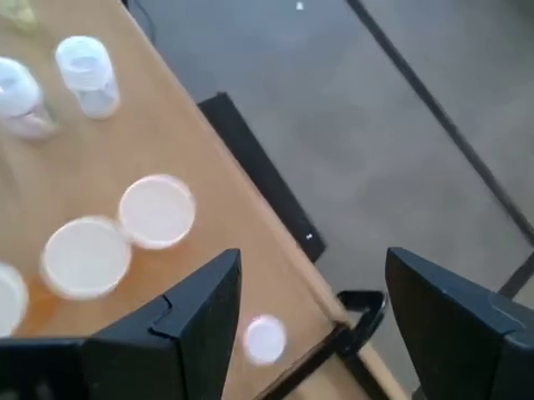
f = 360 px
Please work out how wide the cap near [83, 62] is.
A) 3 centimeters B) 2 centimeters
A
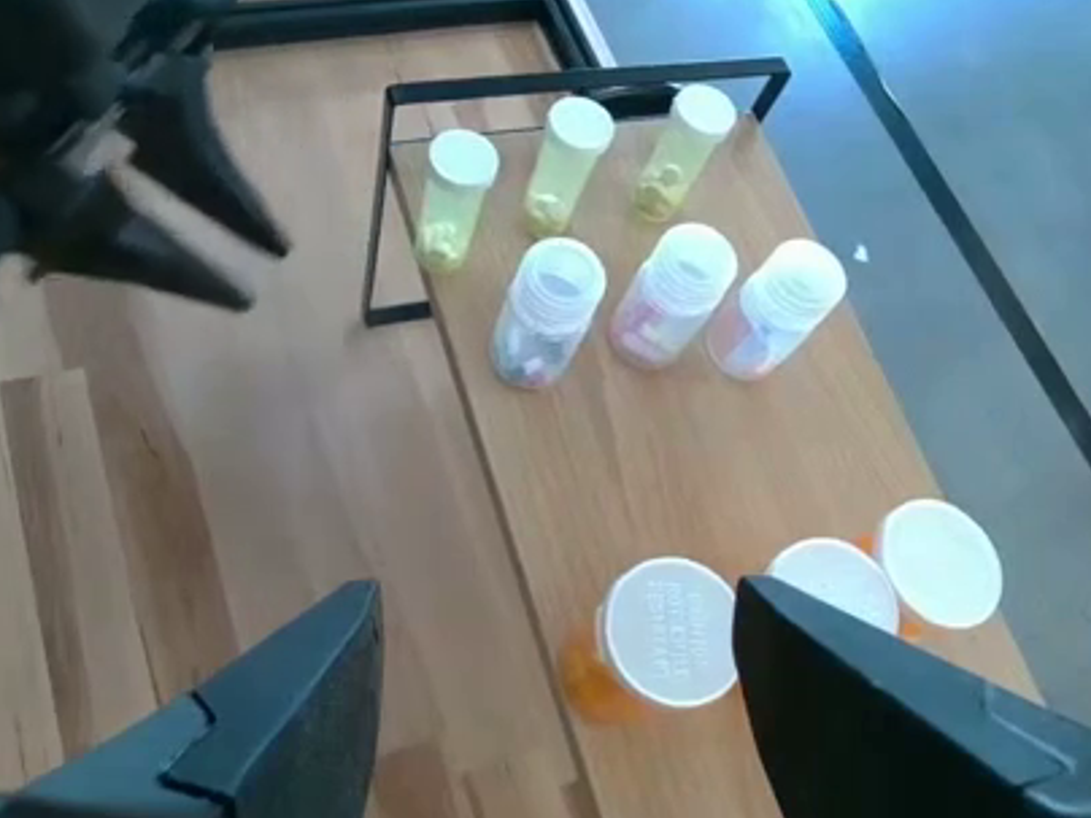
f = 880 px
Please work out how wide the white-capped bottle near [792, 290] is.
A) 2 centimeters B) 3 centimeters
B
